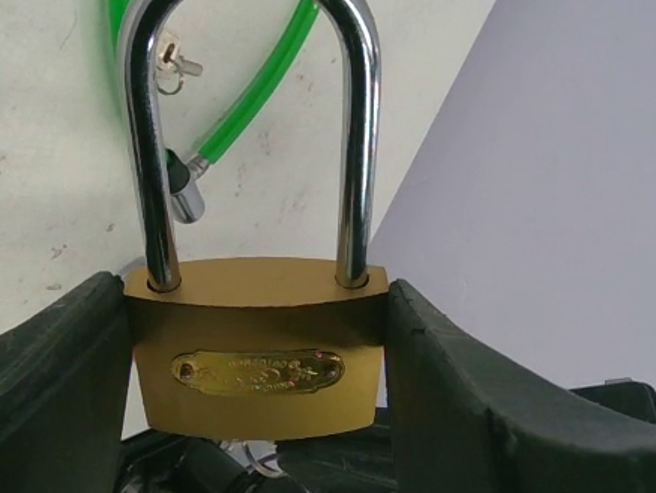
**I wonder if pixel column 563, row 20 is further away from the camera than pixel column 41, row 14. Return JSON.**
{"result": true}

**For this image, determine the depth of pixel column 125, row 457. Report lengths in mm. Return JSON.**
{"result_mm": 543}

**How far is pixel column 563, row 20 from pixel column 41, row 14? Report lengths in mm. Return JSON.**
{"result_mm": 679}

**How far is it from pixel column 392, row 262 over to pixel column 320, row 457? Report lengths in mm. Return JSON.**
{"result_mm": 666}

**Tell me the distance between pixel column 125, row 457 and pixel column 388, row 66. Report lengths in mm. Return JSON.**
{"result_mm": 407}

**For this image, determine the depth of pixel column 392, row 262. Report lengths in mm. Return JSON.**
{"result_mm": 859}

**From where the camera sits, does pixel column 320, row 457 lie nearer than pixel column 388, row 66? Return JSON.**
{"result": true}

